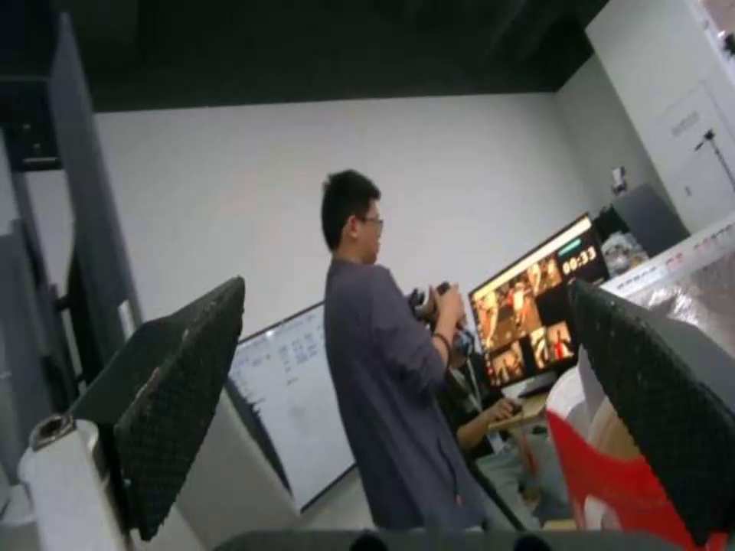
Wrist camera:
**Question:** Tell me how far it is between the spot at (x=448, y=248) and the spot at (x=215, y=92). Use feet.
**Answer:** about 7.6 feet

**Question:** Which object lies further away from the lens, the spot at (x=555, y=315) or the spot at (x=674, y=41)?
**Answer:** the spot at (x=674, y=41)

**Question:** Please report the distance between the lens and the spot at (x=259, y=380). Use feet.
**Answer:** about 7.7 feet

